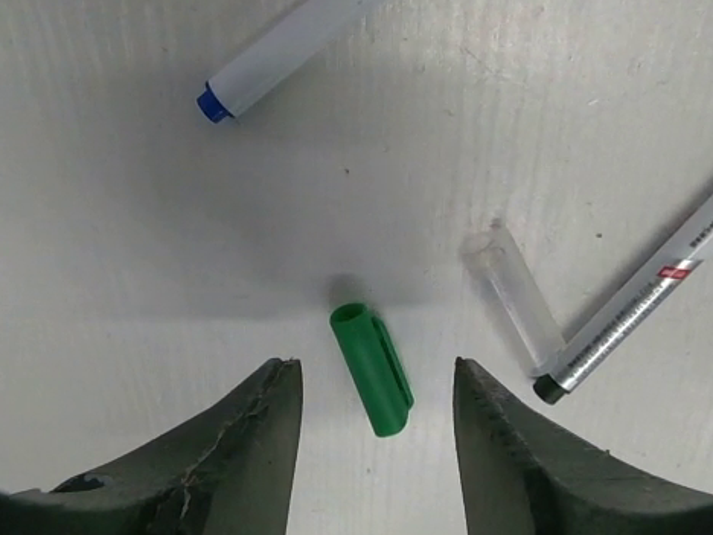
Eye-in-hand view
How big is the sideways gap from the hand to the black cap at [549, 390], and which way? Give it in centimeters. right by 5.1
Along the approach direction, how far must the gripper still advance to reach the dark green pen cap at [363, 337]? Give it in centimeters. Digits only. 1.4
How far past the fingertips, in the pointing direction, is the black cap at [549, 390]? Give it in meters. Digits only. 0.011
